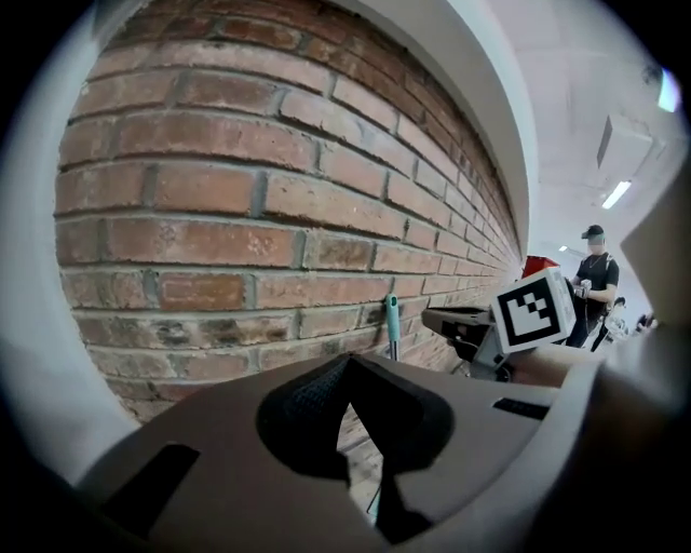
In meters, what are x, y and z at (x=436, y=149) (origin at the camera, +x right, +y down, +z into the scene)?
(0.190, -0.266, 0.268)

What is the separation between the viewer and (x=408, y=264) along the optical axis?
0.320 meters

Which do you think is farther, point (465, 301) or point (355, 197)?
point (465, 301)

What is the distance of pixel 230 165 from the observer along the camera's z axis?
12.8 centimetres

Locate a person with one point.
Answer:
(594,274)

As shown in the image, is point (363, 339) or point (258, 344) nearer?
point (258, 344)

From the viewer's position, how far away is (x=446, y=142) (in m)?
0.276

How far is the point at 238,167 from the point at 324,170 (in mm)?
100

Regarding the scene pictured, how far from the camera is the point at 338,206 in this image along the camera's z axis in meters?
0.206

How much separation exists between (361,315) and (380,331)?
82mm

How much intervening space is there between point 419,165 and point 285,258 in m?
0.289

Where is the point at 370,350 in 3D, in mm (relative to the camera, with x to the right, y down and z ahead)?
(55, 171, 349)

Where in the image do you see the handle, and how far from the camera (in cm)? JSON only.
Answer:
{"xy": [393, 321], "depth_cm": 30.8}

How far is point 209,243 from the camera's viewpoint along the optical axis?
0.464 feet

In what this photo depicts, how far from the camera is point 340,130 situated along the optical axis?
0.171 metres

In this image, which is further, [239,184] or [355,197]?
[355,197]

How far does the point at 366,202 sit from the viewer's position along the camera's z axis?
227mm

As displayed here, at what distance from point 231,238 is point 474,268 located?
2.549 ft

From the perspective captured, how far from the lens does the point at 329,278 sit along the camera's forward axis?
0.234 m
